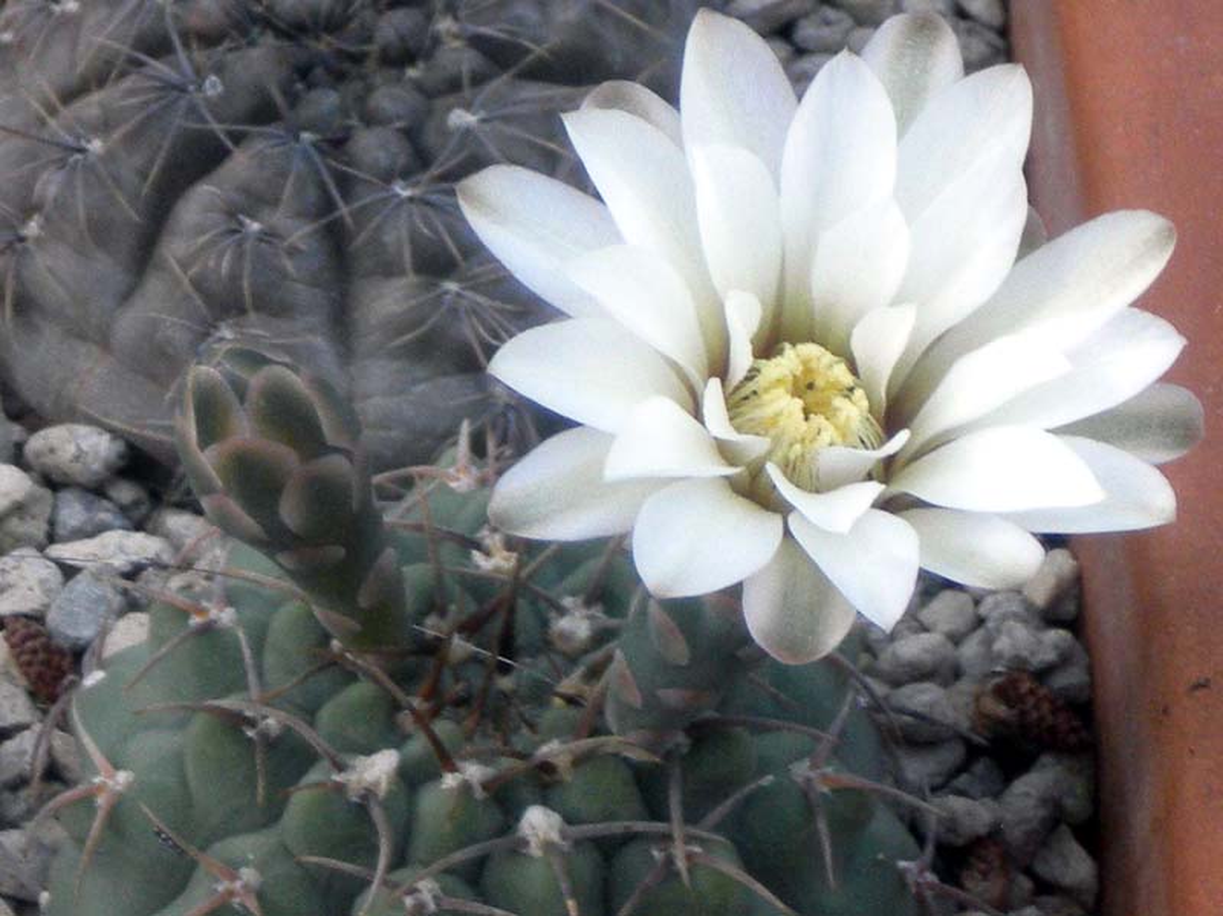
- Not the pixel distance, the real one: how far is the flower center at (803, 409) from the gray pebble at (113, 551), in cm?
- That's roughly 9.1 cm.
- Not the pixel distance, the real one: how far is the white cactus flower at (826, 335) from the white petal at (830, 170), in cm?
- That's roughly 1.2 cm.
- Not the pixel distance, the real one: how far is the gravel at (75, 454) from the spot at (1066, 736), in cm?
- That's roughly 9.4 cm.
- Not the pixel distance, the real one: how far is the spot at (705, 490) from the spot at (771, 684), in cm?
- That's roughly 3.5 cm.
- Which of the white cactus flower or the gravel at (75, 454) is the shorter distance from the camera?
- Going with the white cactus flower.
- In terms of distance to the camera, which is greater: the flower center or the gray pebble at (113, 551)?
- The gray pebble is the farther one.
- Could you estimate how far the spot at (771, 684) is from the camera, in cm?
- Somewhere near 17.4 cm.
- what depth is the spot at (1066, 736) at
Use cm.
- About 20.5 cm.
